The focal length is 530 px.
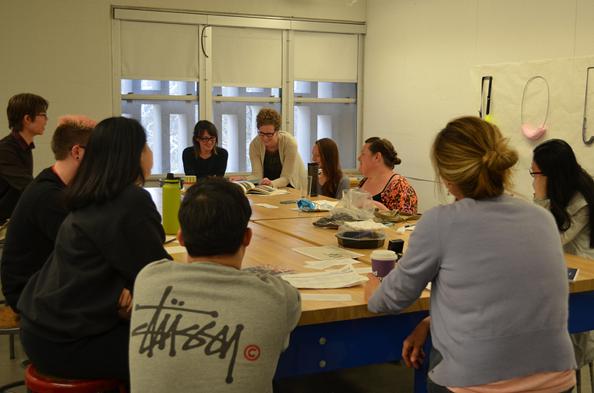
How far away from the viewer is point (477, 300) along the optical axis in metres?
1.19

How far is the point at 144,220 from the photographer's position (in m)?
1.50

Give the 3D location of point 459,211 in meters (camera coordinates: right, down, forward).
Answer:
(0.38, 0.03, 1.23)

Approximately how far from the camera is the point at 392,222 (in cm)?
293

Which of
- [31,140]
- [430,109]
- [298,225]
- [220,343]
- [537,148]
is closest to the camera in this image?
[220,343]

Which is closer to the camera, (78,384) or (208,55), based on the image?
(78,384)

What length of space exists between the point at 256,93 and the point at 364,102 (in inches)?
58.0

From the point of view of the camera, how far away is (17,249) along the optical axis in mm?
1802

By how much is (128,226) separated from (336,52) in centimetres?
585

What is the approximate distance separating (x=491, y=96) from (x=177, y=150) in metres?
3.58

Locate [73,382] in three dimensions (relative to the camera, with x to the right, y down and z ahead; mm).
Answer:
(-622, 518, 1466)

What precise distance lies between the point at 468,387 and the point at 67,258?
3.55 ft

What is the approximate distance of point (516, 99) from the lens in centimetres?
462

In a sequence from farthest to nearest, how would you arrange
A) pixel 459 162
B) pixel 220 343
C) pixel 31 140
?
pixel 31 140, pixel 459 162, pixel 220 343

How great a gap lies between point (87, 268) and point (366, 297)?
791 millimetres

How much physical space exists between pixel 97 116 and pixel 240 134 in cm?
170

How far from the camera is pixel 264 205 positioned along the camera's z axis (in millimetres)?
3672

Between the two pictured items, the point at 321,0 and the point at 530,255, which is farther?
the point at 321,0

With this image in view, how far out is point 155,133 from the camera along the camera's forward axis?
623 centimetres

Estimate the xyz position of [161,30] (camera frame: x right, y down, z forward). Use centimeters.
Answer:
(-156, -191, 607)

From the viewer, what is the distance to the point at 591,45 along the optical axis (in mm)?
4016

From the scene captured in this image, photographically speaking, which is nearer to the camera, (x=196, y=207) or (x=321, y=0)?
(x=196, y=207)

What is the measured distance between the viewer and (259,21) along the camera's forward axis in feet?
21.0
